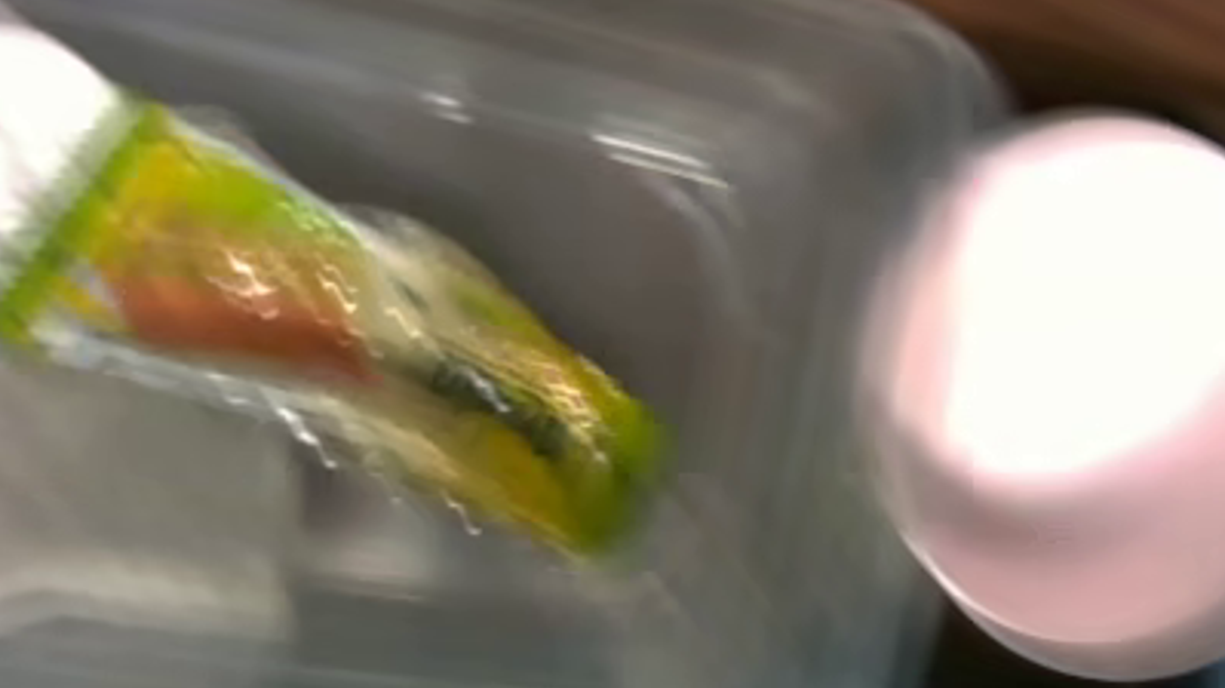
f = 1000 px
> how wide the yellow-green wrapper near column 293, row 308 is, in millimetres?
51 millimetres
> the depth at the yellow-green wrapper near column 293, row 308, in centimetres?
21.2 centimetres
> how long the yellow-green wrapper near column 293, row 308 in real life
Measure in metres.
0.137 metres
